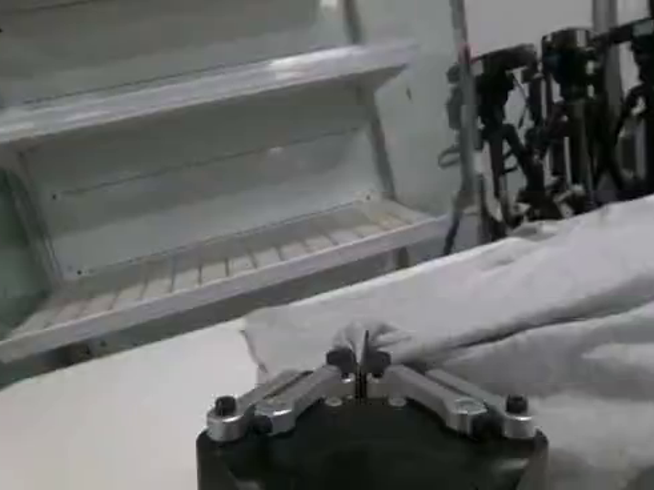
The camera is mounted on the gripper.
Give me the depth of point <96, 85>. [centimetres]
The camera depth at point <96, 85> is 108.2cm.
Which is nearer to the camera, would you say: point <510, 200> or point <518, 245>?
Depth-wise, of point <510, 200> and point <518, 245>, the nearer is point <518, 245>.
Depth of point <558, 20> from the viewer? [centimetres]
The distance between the camera and point <558, 20> comes out to 160.2cm.
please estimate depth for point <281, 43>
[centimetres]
From the viewpoint of this photo, point <281, 43> is 118.1cm away.
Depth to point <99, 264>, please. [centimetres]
Point <99, 264> is at a depth of 113.6cm.
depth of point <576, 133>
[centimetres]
Seen from the camera, point <576, 133> lies at a depth of 117.7cm.
